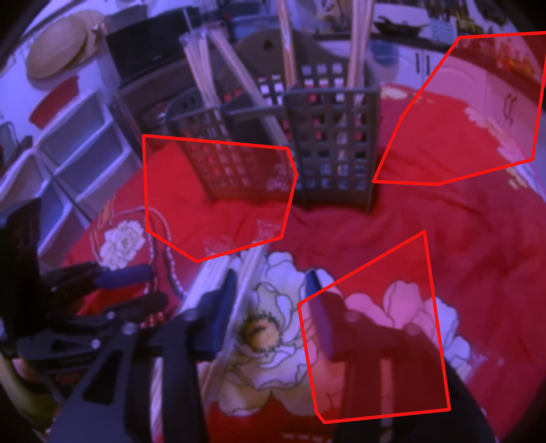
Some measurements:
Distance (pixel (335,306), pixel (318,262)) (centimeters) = 6.6
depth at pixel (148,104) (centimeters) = 65.6
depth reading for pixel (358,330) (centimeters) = 6.9
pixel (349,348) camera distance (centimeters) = 6.3
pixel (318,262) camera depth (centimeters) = 15.2
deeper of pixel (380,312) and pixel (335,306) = pixel (380,312)
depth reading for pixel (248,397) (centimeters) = 10.0
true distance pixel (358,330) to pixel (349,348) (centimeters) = 0.9
